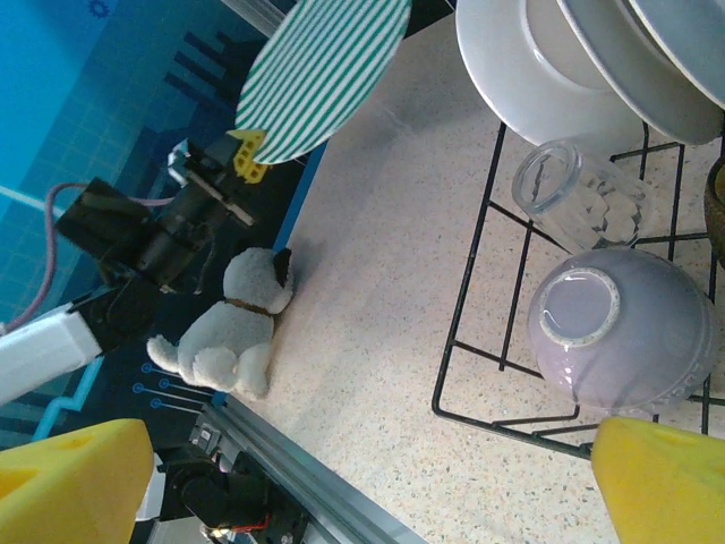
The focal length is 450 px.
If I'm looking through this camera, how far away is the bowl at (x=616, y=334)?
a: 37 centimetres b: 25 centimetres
b
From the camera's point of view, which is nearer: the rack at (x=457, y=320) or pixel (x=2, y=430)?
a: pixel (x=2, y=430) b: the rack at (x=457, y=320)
b
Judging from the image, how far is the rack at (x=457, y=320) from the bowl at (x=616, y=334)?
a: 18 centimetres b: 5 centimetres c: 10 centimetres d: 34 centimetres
c
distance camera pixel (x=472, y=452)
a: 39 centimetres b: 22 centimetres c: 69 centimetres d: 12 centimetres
a
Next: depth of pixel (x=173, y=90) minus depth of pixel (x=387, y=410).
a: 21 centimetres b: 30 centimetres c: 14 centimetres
b
